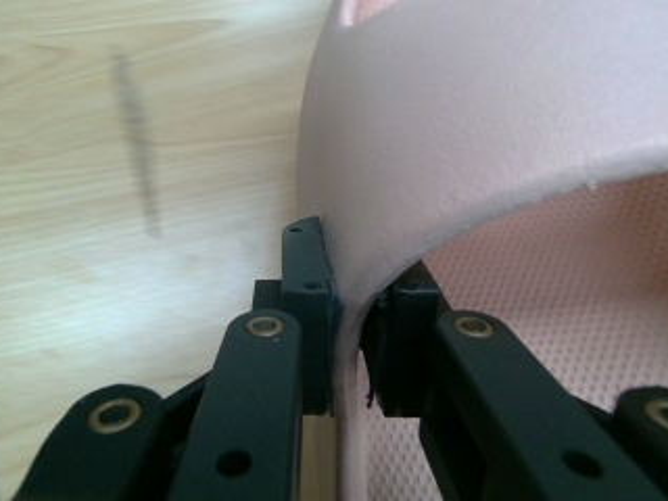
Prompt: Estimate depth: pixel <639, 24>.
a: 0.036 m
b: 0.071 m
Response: b: 0.071 m

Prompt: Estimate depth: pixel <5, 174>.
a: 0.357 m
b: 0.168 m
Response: b: 0.168 m

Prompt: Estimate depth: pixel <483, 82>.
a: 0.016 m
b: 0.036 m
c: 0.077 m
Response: c: 0.077 m

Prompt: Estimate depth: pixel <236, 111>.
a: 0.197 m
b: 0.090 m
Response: a: 0.197 m

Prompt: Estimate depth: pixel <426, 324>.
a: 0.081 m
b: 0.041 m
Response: a: 0.081 m

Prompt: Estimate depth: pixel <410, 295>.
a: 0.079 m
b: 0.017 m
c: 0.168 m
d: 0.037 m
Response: a: 0.079 m

